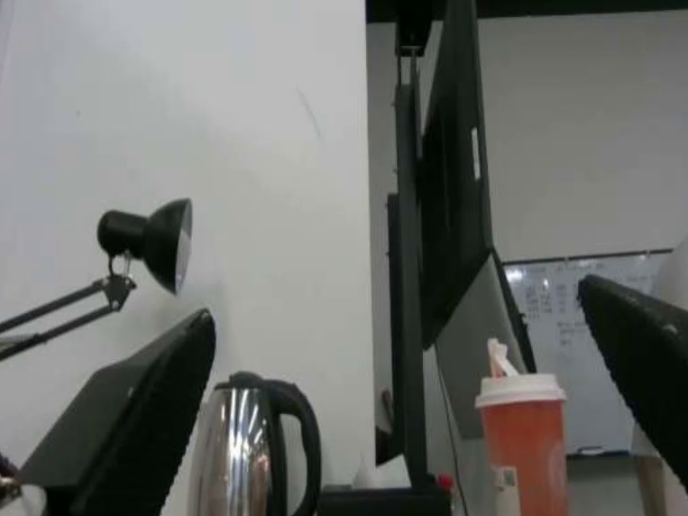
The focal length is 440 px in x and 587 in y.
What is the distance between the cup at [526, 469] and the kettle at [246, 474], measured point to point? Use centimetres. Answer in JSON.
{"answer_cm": 41.2}

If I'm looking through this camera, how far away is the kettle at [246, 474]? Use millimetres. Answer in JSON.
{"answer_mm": 651}

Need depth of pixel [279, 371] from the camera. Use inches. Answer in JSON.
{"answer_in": 32.7}

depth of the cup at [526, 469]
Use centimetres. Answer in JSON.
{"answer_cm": 39.7}

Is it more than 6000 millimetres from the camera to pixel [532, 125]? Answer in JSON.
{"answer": false}

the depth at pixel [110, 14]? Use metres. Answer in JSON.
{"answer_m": 1.007}

